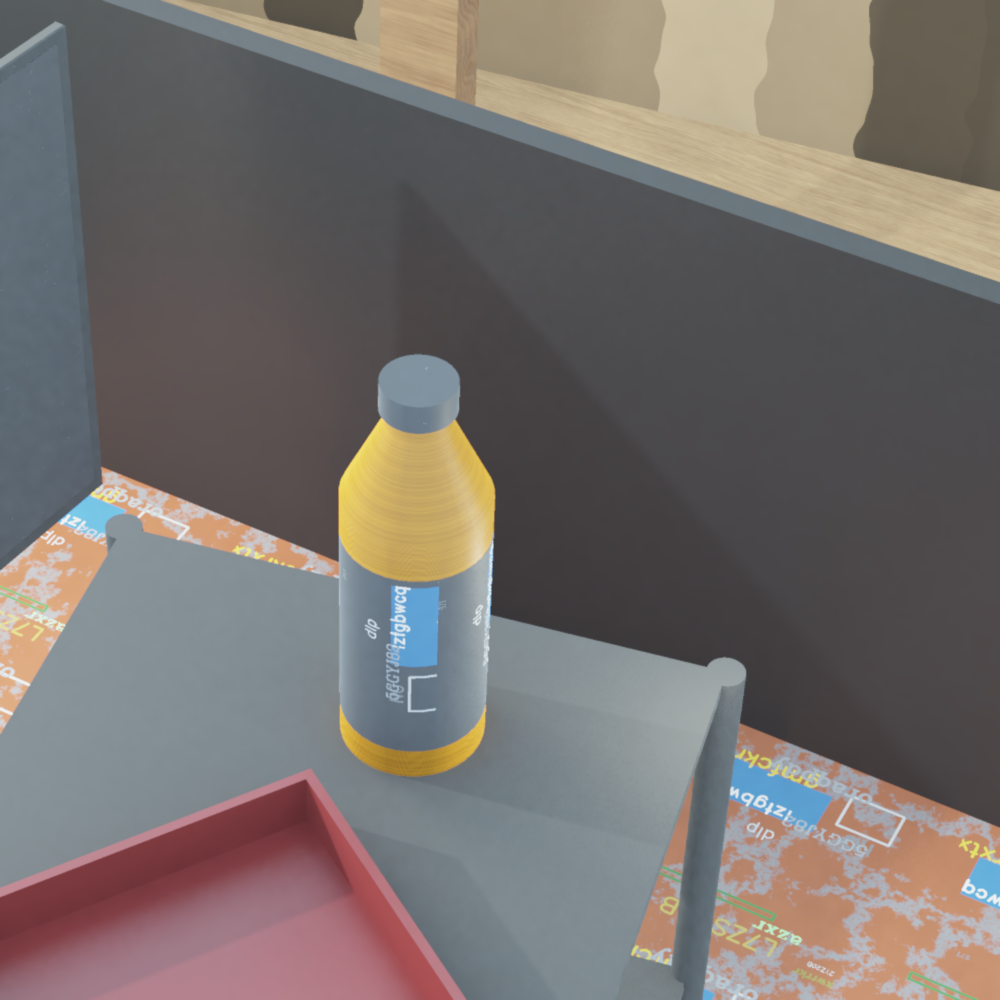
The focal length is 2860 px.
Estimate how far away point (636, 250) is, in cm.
180.0
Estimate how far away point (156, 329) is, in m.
2.07
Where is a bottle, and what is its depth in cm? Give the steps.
Pixel: (415, 579)
Opposite edges: (339, 566), (491, 566)
Apparent size = 491 − 339 = 152 px
Actual size ≈ 5.8 cm
Distance from the camera = focal length × actual size ÷ apparent size = 2860 × 5.8 ÷ 152 = 109.1 cm
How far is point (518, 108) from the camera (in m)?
4.05
